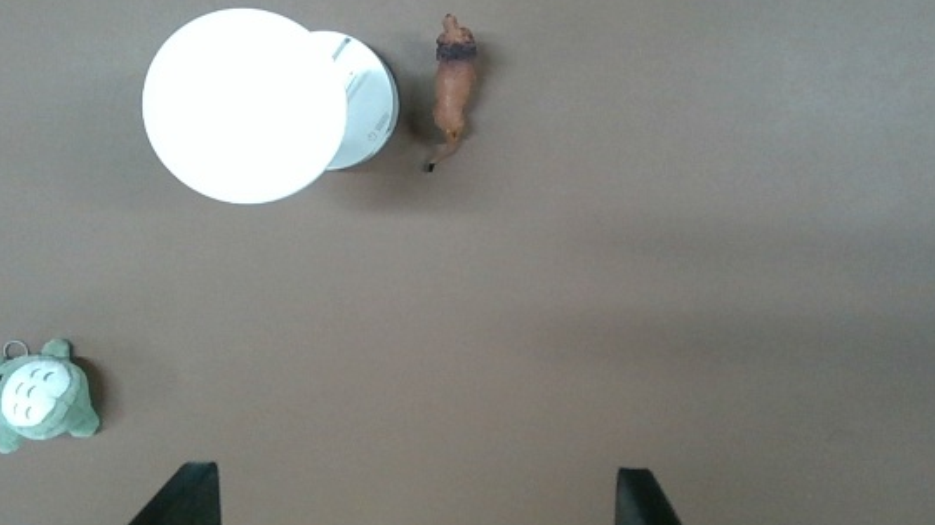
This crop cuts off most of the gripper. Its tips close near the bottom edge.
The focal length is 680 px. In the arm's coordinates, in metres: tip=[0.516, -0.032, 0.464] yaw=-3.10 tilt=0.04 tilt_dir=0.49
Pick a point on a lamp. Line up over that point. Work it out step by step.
Lamp: pixel (245, 106)
Spot straight below the gripper: (469, 265)
Offset right in the image ≈ -0.121 m
Offset up in the image ≈ 0.124 m
Image right, in the arm's axes = (cos(yaw), sin(yaw)) = (cos(-3.10), sin(-3.10)) = (-0.999, -0.042)
Image up, in the arm's axes = (-sin(yaw), cos(yaw)) = (0.042, -0.999)
Move = offset right × image right + offset up × image up = -0.121 × (-0.999, -0.042) + 0.124 × (0.042, -0.999) = (0.126, -0.119) m
Goal = tip + move = (0.516, -0.032) + (0.126, -0.119) = (0.642, -0.151) m
Distance to move = √(0.126² + (-0.119)²) = 0.173 m
Lined up before moving (within 0.02 m)? 0.173 ≥ 0.02, so no
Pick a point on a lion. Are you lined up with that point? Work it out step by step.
Lion: pixel (456, 89)
Spot straight below the gripper: (469, 265)
Offset right in the image ≈ -0.007 m
Offset up in the image ≈ 0.153 m
Image right, in the arm's axes = (cos(yaw), sin(yaw)) = (cos(-3.10), sin(-3.10)) = (-0.999, -0.042)
Image up, in the arm's axes = (-sin(yaw), cos(yaw)) = (0.042, -0.999)
Move = offset right × image right + offset up × image up = -0.007 × (-0.999, -0.042) + 0.153 × (0.042, -0.999) = (0.013, -0.153) m
Goal = tip + move = (0.516, -0.032) + (0.013, -0.153) = (0.529, -0.185) m
Distance to move = √(0.013² + (-0.153)²) = 0.154 m
Lined up (within 0.02 m)? 0.154 ≥ 0.02, so no
